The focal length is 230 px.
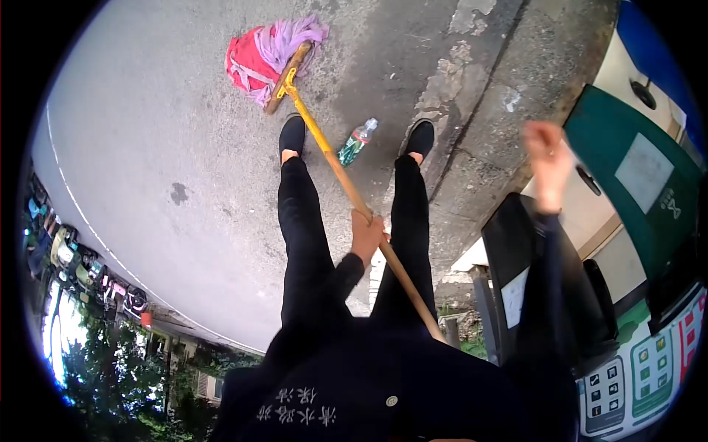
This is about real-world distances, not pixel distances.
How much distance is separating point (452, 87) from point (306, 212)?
2.262ft

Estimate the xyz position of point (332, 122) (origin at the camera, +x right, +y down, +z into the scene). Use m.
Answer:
(-0.144, -0.421, 0.798)

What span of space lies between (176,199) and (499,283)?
75.74 inches

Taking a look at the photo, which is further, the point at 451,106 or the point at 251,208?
the point at 251,208

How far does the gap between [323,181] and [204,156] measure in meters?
0.639

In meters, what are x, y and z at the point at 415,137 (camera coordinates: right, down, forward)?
(0.176, -0.361, 0.815)

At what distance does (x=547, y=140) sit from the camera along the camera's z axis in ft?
0.823

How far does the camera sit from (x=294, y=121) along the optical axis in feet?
2.526

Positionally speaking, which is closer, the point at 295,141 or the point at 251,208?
the point at 295,141

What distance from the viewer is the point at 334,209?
3.789 feet

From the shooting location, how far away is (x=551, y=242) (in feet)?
0.906

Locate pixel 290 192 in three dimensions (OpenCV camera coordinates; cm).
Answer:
(-25.6, -12.1, 69.0)

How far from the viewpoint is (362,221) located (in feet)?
1.573

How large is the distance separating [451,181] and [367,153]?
1.300ft

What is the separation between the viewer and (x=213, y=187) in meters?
1.015

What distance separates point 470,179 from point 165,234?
90.04 inches

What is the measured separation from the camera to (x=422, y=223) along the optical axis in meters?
0.584

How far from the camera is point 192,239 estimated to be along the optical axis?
4.614ft

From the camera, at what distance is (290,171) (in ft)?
2.515

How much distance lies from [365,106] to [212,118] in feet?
2.201
